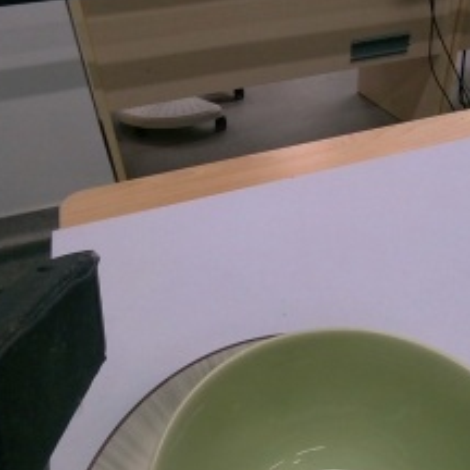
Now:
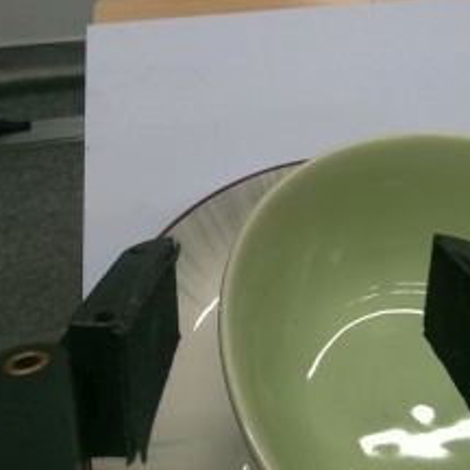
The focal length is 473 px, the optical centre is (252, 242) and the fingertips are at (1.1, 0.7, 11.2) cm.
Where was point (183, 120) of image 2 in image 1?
[137, 310]
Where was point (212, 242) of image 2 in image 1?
[154, 426]
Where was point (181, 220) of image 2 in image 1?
[129, 417]
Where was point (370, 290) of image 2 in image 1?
[297, 455]
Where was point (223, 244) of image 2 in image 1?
[162, 423]
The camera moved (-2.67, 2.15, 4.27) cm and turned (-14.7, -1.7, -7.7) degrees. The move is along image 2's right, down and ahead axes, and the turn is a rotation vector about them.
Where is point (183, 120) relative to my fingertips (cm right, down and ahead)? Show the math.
Same point in image 1: (137, 310)
Lens distortion: small
Corrected for the turn = (137, 310) rotated by (14.7, 1.7, 7.7) degrees = (152, 173)
Disparity in y = 173 − 120 = 53 px
Pixels from centre = 173 − 242 = -69 px
Depth = (focal length × move down − pixels from centre × move ahead) ÷ disparity = (473 × 2.15 − (-69) × 4.27) ÷ 53 = (1016.95 − (-294.63)) ÷ 53 = 1311.58 ÷ 53 = 24.7 cm
Right of the camera = (x − centre x) × depth ÷ focal length = (183 − 252) × 24.7 ÷ 473 = -3.6 cm
Down from the camera = (y − centre y) × depth ÷ focal length = (120 − 242) × 24.7 ÷ 473 = -6.4 cm
From the fingertips = (right, down, depth) − fingertips = (-3.6, -6.4, 24.7) − (1.1, 0.7, 11.2) = (-4.7, -7.1, 13.5) cm
Is that point where the fingertips would close? no
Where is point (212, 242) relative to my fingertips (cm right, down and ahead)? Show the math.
Same point in image 1: (154, 426)
Lens distortion: small
Corrected for the turn = (154, 426) rotated by (14.7, 1.7, 7.7) degrees = (160, 283)
Disparity in x = 160 − 212 = -52 px
Pixels from centre = 160 − 252 = -92 px
Depth = (focal length × move right − pixels from centre × move ahead) ÷ disparity = (473 × (-2.67) − (-92) × 4.27) ÷ (-52) = (-1262.91 − (-392.84)) ÷ (-52) = -870.07 ÷ (-52) = 16.7 cm
Right of the camera = (x − centre x) × depth ÷ focal length = (212 − 252) × 16.7 ÷ 473 = -1.4 cm
Down from the camera = (y − centre y) × depth ÷ focal length = (242 − 242) × 16.7 ÷ 473 = 0.0 cm
From the fingertips = (right, down, depth) − fingertips = (-1.4, 0.0, 16.7) − (1.1, 0.7, 11.2) = (-2.5, -0.7, 5.5) cm
Is that point where the fingertips would close? no
